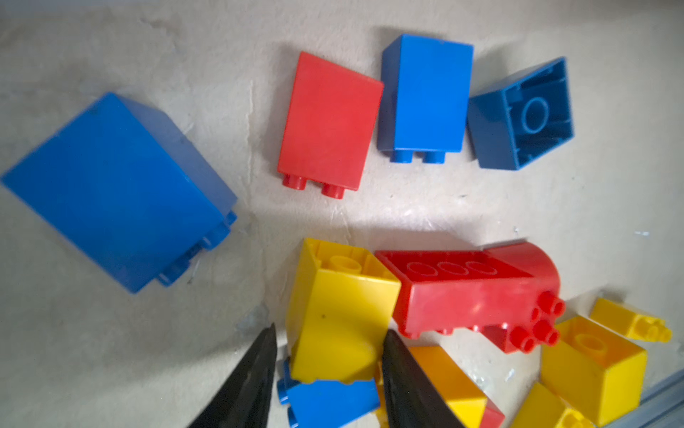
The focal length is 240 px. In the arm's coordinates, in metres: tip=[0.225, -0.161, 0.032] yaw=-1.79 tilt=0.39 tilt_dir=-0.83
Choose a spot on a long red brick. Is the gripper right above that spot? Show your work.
Long red brick: at (462, 293)
Spot straight below the gripper: (328, 346)
Offset right in the picture ≈ 0.052 m
Offset up in the picture ≈ 0.019 m
Picture right, in the arm's axes = (cos(yaw), sin(yaw)) = (cos(-1.79), sin(-1.79)) = (-0.217, -0.976)
Picture up, in the arm's axes = (-sin(yaw), cos(yaw)) = (0.976, -0.217)
Move = offset right * picture right + offset up * picture up = 0.052 * (-0.217, -0.976) + 0.019 * (0.976, -0.217) = (0.007, -0.055) m
New position = tip + move = (0.225, -0.161) + (0.007, -0.055) = (0.232, -0.216) m
Length of the move = sqrt(0.007^2 + (-0.055)^2) = 0.055 m
Lined up (within 0.02 m)? 0.055 >= 0.02, so no
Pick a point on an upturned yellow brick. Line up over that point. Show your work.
Upturned yellow brick: at (341, 304)
Spot straight below the gripper: (328, 346)
Offset right in the picture ≈ 0.002 m
Offset up in the picture ≈ 0.021 m
Picture right, in the arm's axes = (cos(yaw), sin(yaw)) = (cos(-1.79), sin(-1.79)) = (-0.217, -0.976)
Picture up, in the arm's axes = (-sin(yaw), cos(yaw)) = (0.976, -0.217)
Move = offset right * picture right + offset up * picture up = 0.002 * (-0.217, -0.976) + 0.021 * (0.976, -0.217) = (0.020, -0.007) m
New position = tip + move = (0.225, -0.161) + (0.020, -0.007) = (0.245, -0.168) m
Length of the move = sqrt(0.020^2 + (-0.007)^2) = 0.021 m
Lined up to begin with (within 0.02 m)? 0.021 >= 0.02, so no
